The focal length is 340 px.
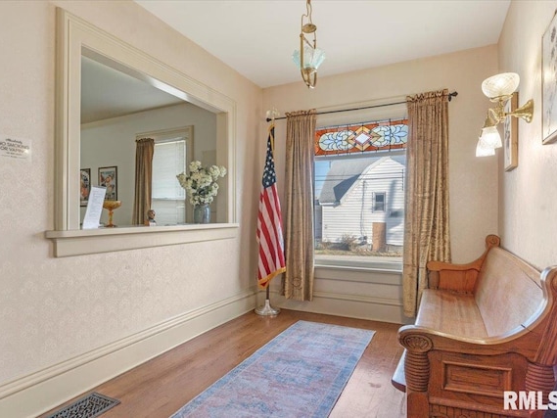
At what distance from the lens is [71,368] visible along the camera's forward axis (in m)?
2.10

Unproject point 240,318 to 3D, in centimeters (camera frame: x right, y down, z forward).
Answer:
(-42, 120, 373)

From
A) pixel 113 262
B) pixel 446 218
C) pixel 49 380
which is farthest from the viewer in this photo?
pixel 446 218

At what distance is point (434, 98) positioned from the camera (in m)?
3.39

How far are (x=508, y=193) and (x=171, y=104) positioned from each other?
3875mm

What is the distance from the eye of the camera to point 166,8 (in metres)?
2.63

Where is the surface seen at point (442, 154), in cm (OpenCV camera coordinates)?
(158, -53, 333)

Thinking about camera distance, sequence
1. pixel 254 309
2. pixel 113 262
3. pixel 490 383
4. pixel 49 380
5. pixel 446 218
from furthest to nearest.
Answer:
pixel 254 309 > pixel 446 218 > pixel 113 262 > pixel 49 380 > pixel 490 383

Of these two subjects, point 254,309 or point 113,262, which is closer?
point 113,262

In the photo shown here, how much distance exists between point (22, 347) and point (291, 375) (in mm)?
1655

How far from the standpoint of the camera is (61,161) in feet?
6.73

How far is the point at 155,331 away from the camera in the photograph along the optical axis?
2720 mm

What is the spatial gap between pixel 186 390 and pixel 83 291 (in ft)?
3.04

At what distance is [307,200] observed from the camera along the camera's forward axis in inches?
153

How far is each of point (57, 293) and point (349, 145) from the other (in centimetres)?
307

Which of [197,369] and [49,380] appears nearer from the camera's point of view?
[49,380]

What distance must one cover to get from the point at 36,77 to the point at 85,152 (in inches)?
148

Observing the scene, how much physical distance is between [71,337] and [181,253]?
110 centimetres

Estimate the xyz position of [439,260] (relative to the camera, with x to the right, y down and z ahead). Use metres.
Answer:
(1.51, 0.49, 3.27)

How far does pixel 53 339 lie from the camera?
2018mm

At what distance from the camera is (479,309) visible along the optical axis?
91.9 inches

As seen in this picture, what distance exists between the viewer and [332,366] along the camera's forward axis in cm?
256

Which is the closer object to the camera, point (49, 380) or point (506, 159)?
point (49, 380)
